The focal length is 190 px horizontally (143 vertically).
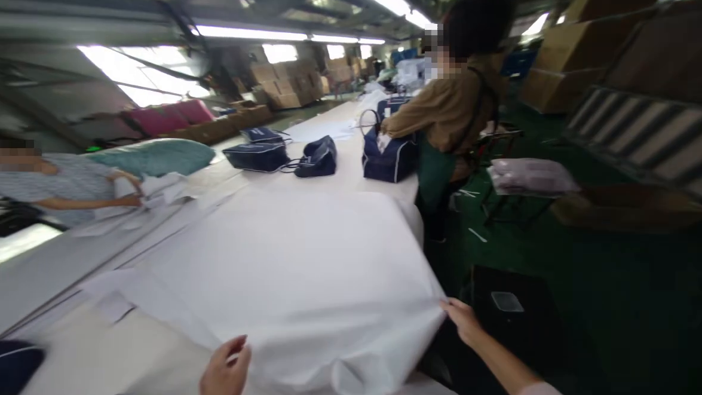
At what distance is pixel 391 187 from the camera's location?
0.940 m

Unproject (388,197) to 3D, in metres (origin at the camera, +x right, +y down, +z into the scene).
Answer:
(0.166, 0.002, 0.842)

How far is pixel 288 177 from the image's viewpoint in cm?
127.4

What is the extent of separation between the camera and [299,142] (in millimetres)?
1818

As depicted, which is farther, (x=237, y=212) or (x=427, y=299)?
(x=237, y=212)

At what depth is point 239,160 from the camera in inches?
53.79

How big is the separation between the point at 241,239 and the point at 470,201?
1928mm

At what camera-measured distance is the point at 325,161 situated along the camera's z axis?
1.121m

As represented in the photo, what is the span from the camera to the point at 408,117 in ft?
2.464

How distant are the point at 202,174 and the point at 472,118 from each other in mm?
1828

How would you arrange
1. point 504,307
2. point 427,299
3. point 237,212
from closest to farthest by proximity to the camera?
1. point 427,299
2. point 504,307
3. point 237,212

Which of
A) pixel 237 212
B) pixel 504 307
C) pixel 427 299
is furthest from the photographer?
pixel 237 212

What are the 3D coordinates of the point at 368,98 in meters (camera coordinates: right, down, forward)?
(0.174, -1.322, 1.889)

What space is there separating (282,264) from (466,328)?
0.579 m

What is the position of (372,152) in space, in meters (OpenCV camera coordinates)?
(0.105, -0.296, 0.939)

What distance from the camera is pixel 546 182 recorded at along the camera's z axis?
1089 mm

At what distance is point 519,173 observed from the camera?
3.887 ft

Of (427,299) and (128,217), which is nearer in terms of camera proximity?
(427,299)

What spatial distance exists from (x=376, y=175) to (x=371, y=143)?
0.212 m

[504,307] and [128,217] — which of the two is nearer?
[504,307]

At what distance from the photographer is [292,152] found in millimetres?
1704

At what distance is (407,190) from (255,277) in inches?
32.12

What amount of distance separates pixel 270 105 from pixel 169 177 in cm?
666.0
